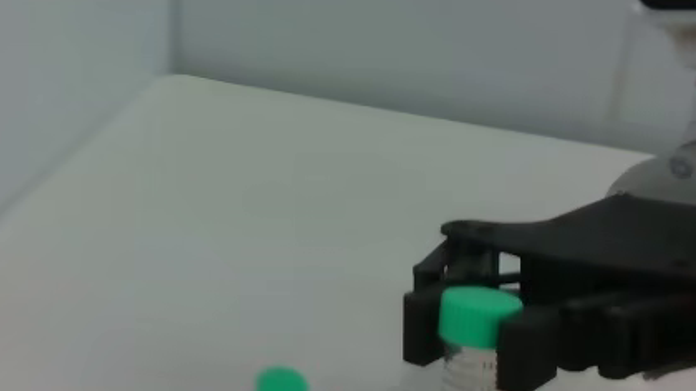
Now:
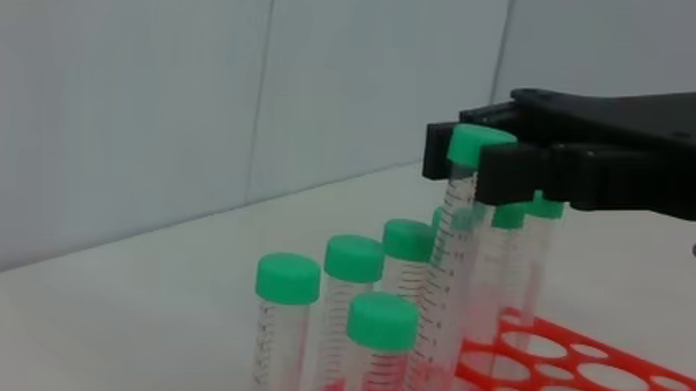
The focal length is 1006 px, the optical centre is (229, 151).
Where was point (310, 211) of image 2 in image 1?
[4, 261]
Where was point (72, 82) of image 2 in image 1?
out of view
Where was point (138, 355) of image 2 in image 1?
out of view
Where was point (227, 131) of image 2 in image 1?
out of view
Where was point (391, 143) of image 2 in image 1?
[78, 116]
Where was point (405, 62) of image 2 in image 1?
[74, 27]
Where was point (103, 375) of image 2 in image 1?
out of view
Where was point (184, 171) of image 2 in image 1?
out of view
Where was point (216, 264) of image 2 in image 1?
out of view
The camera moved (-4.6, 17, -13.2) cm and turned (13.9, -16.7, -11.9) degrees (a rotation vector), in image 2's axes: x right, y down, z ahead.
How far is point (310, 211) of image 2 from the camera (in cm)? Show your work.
In image 1: (4, 261)
Lens distortion: small
Without the rotation = (4, 261) rotated by (-13.9, 16.7, 11.9) degrees = (252, 493)
Shift in y = 493 - 211 = 282 px
Pixels from centre = 493 - 151 = 342 px
Depth = (focal length · move down - pixels from centre · move ahead) / shift = (1006 · 17 - 342 · (-13.2)) / 282 = (17102 - (-4514.4)) / 282 = 21616.4 / 282 = 76.7 cm
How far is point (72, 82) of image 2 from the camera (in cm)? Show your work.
In image 1: out of view, so can't triangulate
Depth by eye ≈ 59.1 cm
